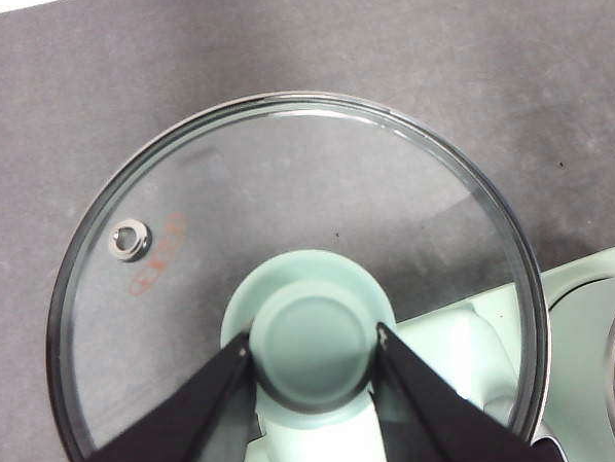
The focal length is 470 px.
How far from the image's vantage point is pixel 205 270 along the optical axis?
1.280 ft

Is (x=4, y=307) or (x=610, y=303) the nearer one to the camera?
(x=610, y=303)

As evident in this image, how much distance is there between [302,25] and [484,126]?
0.654 feet

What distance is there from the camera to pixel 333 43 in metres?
0.450

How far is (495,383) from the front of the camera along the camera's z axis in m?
0.296

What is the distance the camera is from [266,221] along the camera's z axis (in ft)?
1.306

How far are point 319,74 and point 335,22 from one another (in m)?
0.060

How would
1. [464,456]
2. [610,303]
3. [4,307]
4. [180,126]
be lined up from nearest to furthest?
[464,456] < [180,126] < [610,303] < [4,307]

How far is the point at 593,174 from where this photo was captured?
0.436m

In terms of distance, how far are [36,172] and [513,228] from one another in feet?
1.275

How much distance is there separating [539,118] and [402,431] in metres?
0.435

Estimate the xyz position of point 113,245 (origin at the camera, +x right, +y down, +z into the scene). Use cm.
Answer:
(-6.1, 0.4, 14.7)

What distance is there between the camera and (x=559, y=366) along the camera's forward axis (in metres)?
0.297

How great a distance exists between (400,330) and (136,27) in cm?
36.2

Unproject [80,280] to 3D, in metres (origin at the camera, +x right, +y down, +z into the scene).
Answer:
(-0.069, 0.015, 0.145)

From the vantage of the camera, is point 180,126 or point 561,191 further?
point 561,191

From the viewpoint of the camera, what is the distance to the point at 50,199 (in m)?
0.394

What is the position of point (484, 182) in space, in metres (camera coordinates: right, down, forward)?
(0.058, -0.016, 0.152)

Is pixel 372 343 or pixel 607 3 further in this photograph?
pixel 607 3

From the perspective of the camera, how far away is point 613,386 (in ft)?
0.807

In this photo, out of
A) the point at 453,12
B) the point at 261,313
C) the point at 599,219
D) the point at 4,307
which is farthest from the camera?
the point at 453,12

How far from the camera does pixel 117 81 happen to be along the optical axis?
1.389 feet

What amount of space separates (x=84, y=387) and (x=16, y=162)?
32.9cm
